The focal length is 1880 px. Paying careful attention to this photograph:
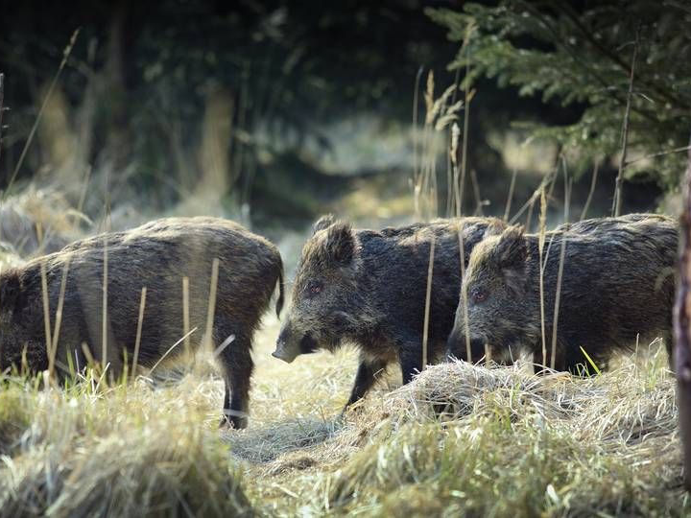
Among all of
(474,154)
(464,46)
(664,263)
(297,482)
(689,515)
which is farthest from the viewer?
(474,154)

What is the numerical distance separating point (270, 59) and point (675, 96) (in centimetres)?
943

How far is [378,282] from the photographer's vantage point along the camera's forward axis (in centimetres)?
1069

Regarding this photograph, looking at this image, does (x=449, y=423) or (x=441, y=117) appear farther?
(x=441, y=117)

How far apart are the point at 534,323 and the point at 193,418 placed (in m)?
3.63

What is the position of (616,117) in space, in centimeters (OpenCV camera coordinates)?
(185, -97, 1283)

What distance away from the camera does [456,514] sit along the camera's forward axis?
650 cm

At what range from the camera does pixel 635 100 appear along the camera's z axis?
13.0 metres

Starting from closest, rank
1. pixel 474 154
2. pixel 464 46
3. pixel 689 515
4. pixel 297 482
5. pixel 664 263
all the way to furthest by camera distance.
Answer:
pixel 689 515 < pixel 297 482 < pixel 664 263 < pixel 464 46 < pixel 474 154

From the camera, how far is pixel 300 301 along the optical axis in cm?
1076

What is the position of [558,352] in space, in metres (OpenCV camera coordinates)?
(1.16, 0.51, 10.24)

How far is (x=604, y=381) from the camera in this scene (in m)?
9.30

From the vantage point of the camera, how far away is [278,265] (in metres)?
10.7

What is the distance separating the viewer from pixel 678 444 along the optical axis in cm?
758

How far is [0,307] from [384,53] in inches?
438

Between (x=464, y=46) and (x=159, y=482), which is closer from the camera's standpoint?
(x=159, y=482)

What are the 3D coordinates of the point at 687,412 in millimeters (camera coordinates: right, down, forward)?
(1080, 483, 5932)

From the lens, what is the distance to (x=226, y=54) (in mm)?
21247

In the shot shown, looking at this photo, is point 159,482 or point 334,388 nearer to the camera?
point 159,482

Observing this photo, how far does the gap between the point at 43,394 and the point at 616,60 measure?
224 inches

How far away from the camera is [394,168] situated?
1049 inches

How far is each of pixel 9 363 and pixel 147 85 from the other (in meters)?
12.5

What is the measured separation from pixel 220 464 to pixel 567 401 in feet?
7.32
